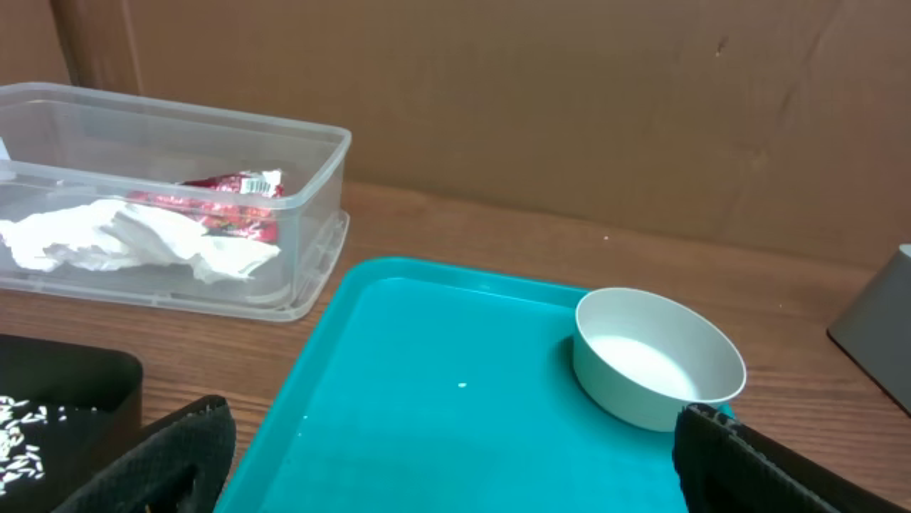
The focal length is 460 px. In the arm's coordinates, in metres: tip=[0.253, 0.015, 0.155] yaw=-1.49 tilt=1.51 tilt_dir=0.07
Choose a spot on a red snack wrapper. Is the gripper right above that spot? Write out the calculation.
Red snack wrapper: at (229, 220)
Spot straight below the gripper: below the picture
Error right in the picture: about -0.146 m
Error up in the picture: about 0.225 m
Picture right, in the arm's axes = (cos(yaw), sin(yaw)) = (cos(-1.49), sin(-1.49)) = (0.081, -0.997)
Picture up, in the arm's axes = (-sin(yaw), cos(yaw)) = (0.997, 0.081)
Move = error right * picture right + error up * picture up = -0.146 * (0.081, -0.997) + 0.225 * (0.997, 0.081) = (0.212, 0.164) m
Target = tip + move = (0.253, 0.015) + (0.212, 0.164) = (0.465, 0.179) m
Distance to move = sqrt(0.212^2 + 0.164^2) = 0.268 m
Lined up (within 0.02 m)? 0.268 >= 0.02, so no
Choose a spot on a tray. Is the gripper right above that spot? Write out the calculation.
Tray: at (434, 418)
Spot straight below the gripper: below the picture
Error right in the picture: about 0.012 m
Error up in the picture: about 0.141 m
Picture right, in the arm's axes = (cos(yaw), sin(yaw)) = (cos(-1.49), sin(-1.49)) = (0.081, -0.997)
Picture up, in the arm's axes = (-sin(yaw), cos(yaw)) = (0.997, 0.081)
Move = error right * picture right + error up * picture up = 0.012 * (0.081, -0.997) + 0.141 * (0.997, 0.081) = (0.142, -0.001) m
Target = tip + move = (0.253, 0.015) + (0.142, -0.001) = (0.395, 0.014) m
Distance to move = sqrt(0.142^2 + (-0.001)^2) = 0.142 m
Lined up (within 0.02 m)? 0.142 >= 0.02, so no
